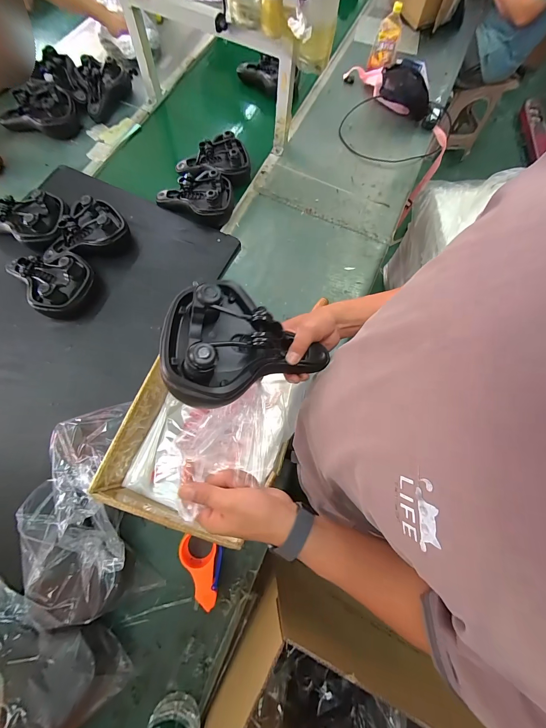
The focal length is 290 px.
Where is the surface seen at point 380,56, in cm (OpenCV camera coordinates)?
(43.5, -124.8, 119.1)

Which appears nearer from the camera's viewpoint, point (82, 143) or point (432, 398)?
point (432, 398)

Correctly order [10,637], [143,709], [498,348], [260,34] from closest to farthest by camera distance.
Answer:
[498,348]
[10,637]
[143,709]
[260,34]

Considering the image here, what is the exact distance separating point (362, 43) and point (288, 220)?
104.5 cm

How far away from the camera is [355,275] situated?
95.0 centimetres

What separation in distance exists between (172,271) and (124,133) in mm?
699

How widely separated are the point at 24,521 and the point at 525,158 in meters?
3.08

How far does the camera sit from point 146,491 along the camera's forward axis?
64.5 centimetres

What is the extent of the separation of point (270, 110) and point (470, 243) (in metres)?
1.41

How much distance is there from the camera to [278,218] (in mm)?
1013

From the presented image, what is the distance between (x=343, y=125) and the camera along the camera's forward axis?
112.2 centimetres

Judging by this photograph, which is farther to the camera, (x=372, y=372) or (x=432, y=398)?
(x=372, y=372)

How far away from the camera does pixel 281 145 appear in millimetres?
1070

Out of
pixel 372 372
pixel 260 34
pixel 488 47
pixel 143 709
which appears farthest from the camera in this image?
pixel 488 47

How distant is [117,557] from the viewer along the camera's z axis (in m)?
0.58

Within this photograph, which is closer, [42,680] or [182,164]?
[42,680]

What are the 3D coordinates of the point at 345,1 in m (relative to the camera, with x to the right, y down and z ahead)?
(0.348, -1.748, 1.415)

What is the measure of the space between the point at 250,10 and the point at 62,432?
1.20 metres

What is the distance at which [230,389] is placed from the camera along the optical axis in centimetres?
38.6

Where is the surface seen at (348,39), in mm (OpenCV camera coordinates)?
(337, -1448, 1312)

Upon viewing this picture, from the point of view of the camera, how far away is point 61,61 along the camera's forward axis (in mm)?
1092

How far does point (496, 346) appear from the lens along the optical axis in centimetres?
17.8

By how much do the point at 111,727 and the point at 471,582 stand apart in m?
0.85
